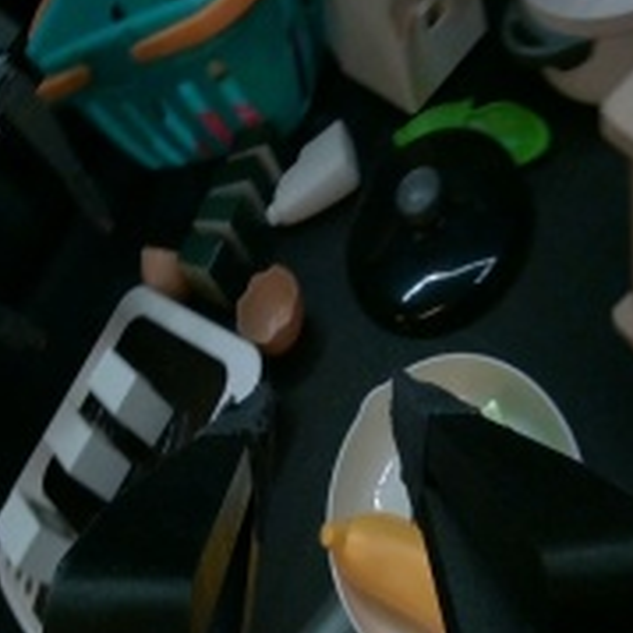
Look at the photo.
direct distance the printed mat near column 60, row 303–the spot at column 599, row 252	Not found.
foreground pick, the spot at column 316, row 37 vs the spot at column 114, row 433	The spot at column 114, row 433.
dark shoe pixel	Dark shoe not visible.
